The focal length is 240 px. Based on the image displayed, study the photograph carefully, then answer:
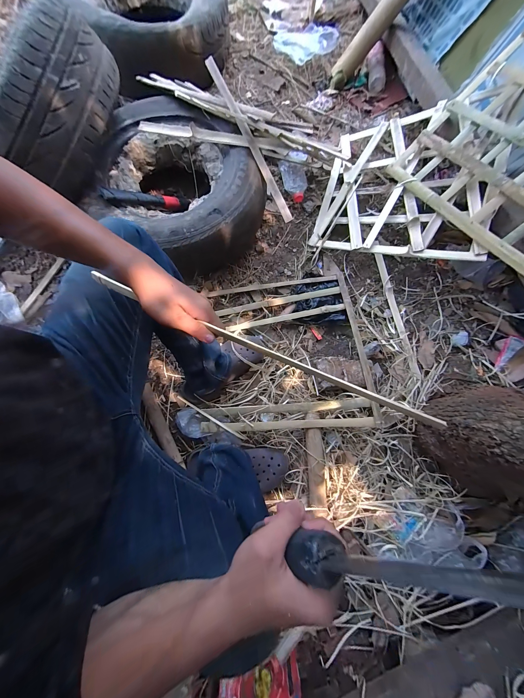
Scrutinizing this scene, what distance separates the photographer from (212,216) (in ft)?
2.112

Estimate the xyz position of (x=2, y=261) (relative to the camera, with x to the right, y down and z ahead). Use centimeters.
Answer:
(-95.7, -32.1, 87.5)

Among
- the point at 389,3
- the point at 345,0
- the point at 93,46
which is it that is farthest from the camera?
the point at 345,0

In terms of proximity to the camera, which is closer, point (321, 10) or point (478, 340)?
point (478, 340)

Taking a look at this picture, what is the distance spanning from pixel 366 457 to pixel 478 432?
0.906ft

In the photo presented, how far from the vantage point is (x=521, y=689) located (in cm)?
47.3

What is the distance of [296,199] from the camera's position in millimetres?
861

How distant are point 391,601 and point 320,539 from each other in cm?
68.8

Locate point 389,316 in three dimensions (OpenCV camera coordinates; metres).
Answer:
(0.429, -0.108, 0.800)

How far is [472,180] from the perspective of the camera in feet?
2.234

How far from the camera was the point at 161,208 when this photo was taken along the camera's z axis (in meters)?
0.772

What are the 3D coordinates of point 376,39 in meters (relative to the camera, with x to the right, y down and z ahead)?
(0.475, -1.290, 0.989)

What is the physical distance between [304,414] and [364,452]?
0.654 ft

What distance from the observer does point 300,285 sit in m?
0.805

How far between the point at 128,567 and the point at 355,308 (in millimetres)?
803

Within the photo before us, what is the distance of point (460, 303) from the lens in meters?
0.816

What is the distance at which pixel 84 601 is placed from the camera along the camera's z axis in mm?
253

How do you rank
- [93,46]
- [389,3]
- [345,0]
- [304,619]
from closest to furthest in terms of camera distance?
1. [304,619]
2. [93,46]
3. [389,3]
4. [345,0]

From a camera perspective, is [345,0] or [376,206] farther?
[345,0]

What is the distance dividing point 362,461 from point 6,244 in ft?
4.698

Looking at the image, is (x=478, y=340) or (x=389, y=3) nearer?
(x=478, y=340)

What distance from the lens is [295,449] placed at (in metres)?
0.683

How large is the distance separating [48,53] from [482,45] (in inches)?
52.81
